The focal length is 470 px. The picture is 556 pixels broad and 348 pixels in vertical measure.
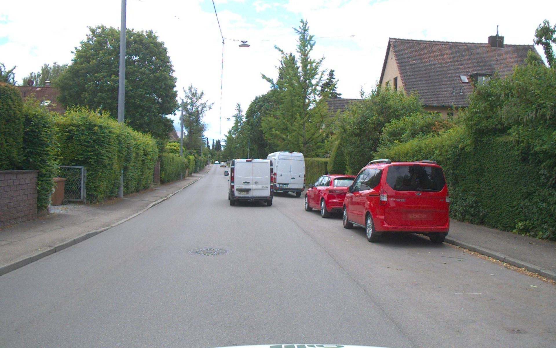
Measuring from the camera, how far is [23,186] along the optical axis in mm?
11539

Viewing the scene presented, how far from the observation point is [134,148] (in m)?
21.6

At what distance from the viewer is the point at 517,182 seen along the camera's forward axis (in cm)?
1080

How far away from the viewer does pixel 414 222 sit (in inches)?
384

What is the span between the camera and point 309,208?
18.3 meters

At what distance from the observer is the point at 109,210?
16082mm

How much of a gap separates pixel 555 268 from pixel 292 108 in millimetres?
39391

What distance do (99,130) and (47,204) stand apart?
4.59 metres

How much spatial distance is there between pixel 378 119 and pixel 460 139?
11.3 metres

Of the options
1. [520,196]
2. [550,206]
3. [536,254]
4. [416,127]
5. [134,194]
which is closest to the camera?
[536,254]

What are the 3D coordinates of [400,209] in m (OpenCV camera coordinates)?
(2.47, 0.76, 9.75)

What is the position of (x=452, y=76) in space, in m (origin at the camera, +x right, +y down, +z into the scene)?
(12.36, -6.53, 34.06)

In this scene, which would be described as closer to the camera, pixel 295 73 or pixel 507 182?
pixel 507 182

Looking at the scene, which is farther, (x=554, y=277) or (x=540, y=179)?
(x=540, y=179)

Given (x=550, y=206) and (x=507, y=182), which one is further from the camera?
(x=507, y=182)

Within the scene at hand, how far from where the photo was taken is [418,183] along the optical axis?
388 inches

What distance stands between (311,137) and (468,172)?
112 ft

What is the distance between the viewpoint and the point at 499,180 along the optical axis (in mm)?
11458

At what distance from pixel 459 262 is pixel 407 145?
9933mm

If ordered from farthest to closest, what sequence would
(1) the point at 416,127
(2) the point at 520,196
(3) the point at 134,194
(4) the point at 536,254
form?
(3) the point at 134,194, (1) the point at 416,127, (2) the point at 520,196, (4) the point at 536,254

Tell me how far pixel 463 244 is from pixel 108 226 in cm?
887

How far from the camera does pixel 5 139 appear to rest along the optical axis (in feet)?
36.2

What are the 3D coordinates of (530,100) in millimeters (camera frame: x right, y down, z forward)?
(5528, -1505, 10411)
